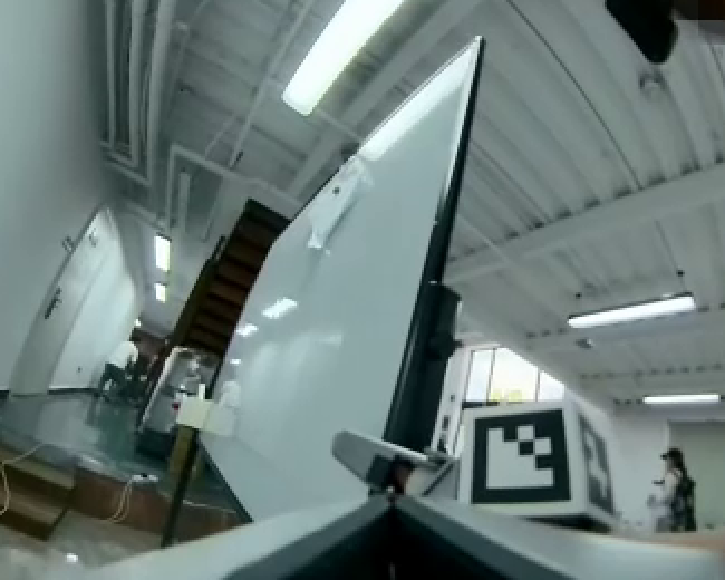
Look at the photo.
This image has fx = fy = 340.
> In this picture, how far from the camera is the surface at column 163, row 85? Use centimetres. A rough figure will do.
Around 201cm.
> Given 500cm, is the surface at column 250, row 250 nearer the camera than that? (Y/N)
Y
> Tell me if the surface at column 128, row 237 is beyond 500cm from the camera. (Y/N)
N
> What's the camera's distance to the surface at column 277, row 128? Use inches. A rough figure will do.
Somewhere near 91in.
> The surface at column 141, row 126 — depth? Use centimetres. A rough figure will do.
About 218cm from the camera.
